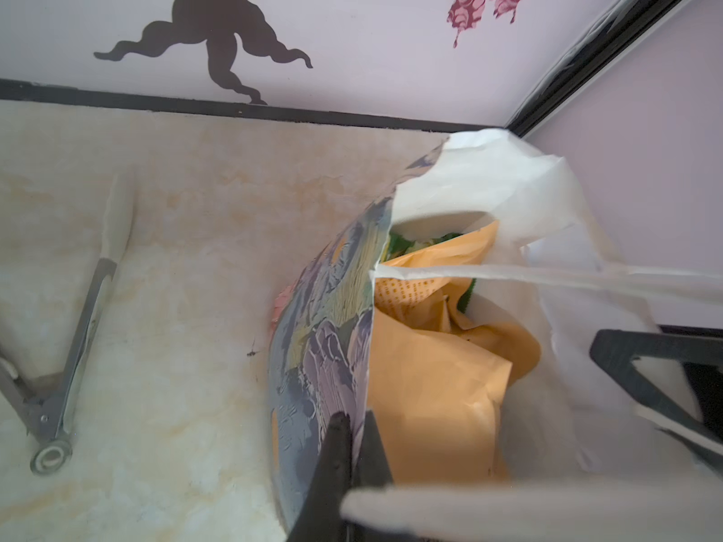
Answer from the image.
Could you tell me how far apart the spot at (226,207) and the spot at (83,72) really are? (Unit: centimeters)
Answer:
22.1 centimetres
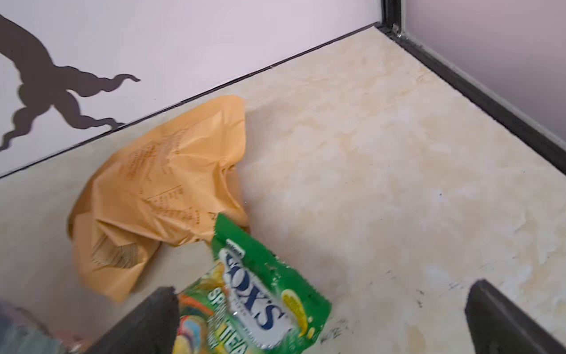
Could you tell me how far apart the spot at (283,323) and the spot at (142,265) really are? (Unit: centimeters)
Answer:
15.6 centimetres
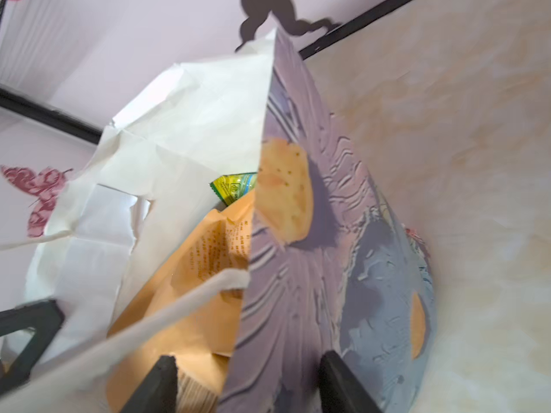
Could you tell me how far apart the spot at (520,251) and the spot at (353,53) really are? (Unit: centimeters)
Answer:
27.3 centimetres
